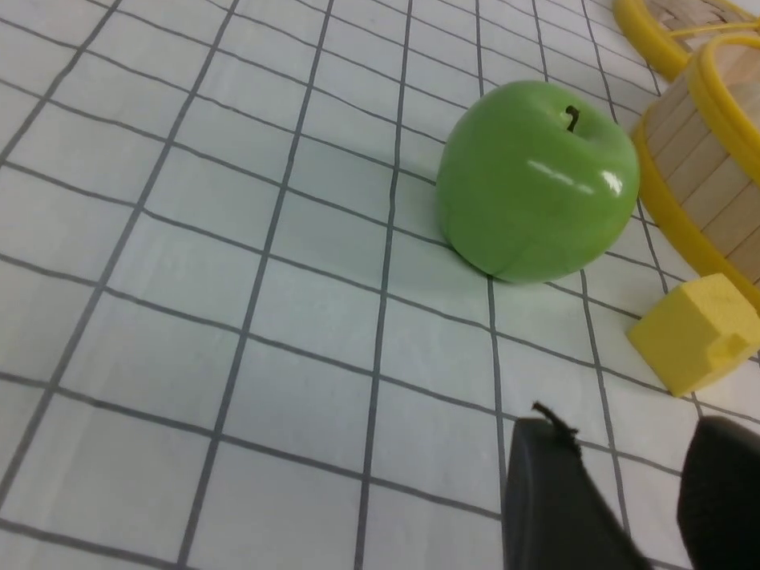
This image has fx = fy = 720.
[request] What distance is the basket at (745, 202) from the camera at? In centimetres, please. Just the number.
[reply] 35.6
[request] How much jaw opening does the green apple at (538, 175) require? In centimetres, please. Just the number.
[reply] 7.7
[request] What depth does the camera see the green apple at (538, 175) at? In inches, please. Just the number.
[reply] 10.6
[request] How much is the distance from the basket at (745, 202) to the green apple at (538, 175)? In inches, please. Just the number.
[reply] 5.9
